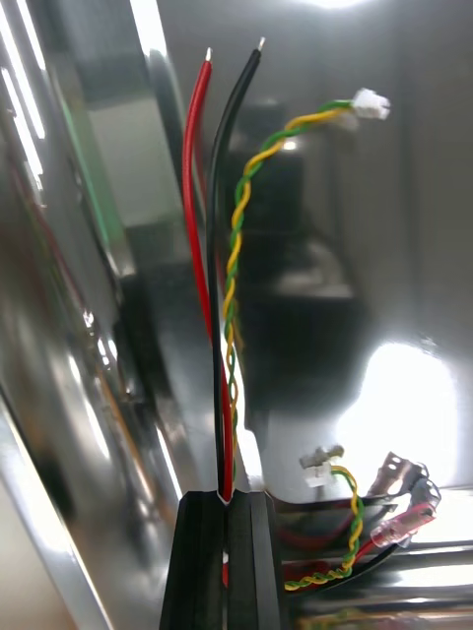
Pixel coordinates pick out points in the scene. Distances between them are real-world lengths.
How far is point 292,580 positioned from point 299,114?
143 millimetres

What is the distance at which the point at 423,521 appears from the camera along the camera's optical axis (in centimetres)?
11.8

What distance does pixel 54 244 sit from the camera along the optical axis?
9.7cm

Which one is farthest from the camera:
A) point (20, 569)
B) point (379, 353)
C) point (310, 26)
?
point (20, 569)

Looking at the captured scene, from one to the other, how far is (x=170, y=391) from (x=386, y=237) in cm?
7.0

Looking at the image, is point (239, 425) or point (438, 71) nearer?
point (438, 71)

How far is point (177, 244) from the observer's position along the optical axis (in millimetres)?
97

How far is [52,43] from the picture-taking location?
0.084 m

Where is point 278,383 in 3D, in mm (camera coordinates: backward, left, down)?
(-108, -14, 19)

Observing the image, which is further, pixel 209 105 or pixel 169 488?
pixel 169 488

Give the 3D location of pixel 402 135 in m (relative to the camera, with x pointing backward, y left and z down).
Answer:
(-0.085, -0.038, -0.040)

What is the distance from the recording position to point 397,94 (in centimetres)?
8.2

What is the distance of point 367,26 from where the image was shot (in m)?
0.078

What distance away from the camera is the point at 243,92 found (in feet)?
0.276

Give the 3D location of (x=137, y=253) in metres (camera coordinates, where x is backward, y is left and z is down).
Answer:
(-0.098, 0.023, -0.015)

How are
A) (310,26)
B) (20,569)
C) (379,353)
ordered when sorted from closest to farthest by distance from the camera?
(310,26), (379,353), (20,569)

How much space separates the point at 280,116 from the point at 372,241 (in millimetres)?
36

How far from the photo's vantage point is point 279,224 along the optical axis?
0.093 meters

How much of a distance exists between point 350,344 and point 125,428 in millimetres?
67

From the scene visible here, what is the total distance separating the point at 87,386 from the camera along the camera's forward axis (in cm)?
10.3

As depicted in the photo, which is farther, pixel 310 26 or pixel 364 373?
pixel 364 373

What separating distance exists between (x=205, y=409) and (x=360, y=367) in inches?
1.76

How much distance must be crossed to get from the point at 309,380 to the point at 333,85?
0.235 ft
